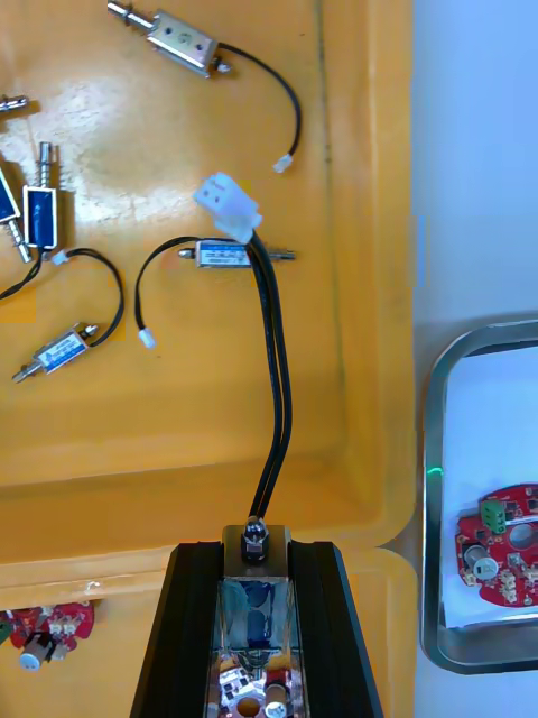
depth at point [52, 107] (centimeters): 22.0
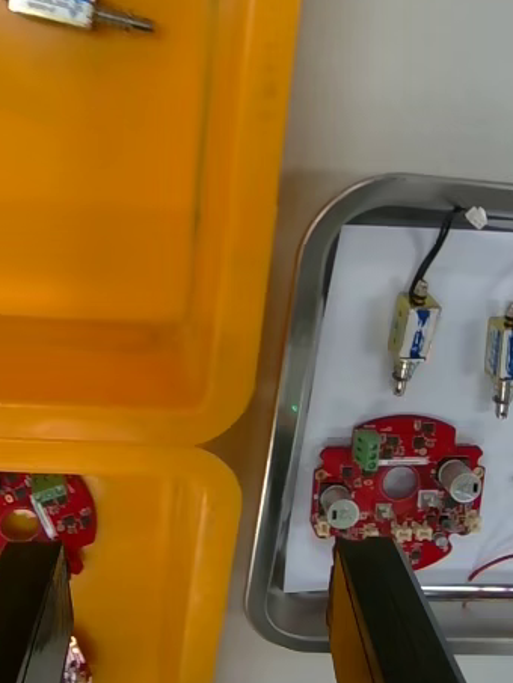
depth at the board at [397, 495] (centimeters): 32.8
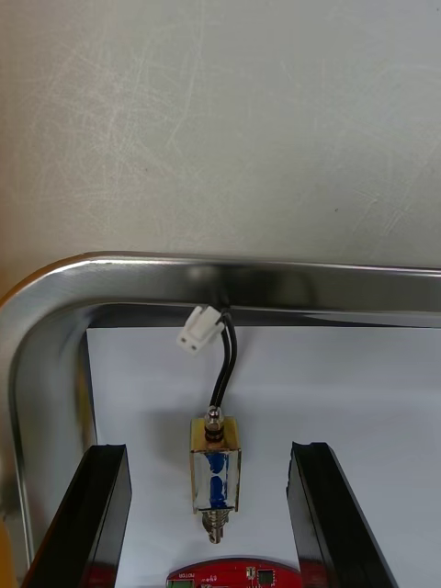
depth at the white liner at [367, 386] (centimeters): 12.4
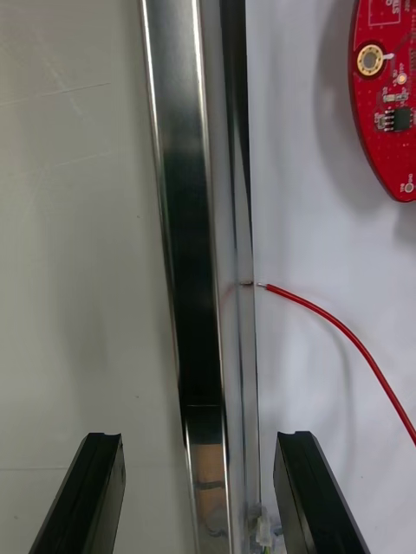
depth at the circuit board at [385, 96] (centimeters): 7.8
